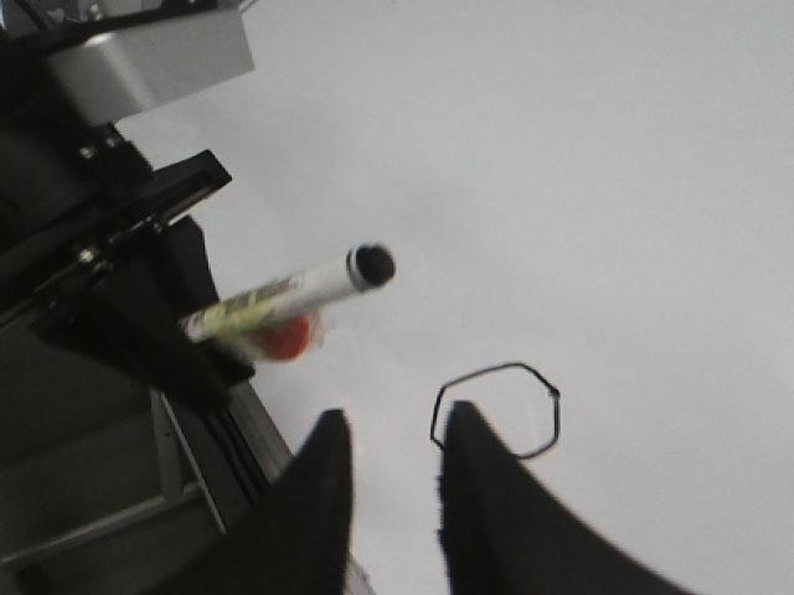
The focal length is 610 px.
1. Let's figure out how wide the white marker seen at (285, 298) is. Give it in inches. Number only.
0.6
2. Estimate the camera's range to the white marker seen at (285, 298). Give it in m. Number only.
0.215
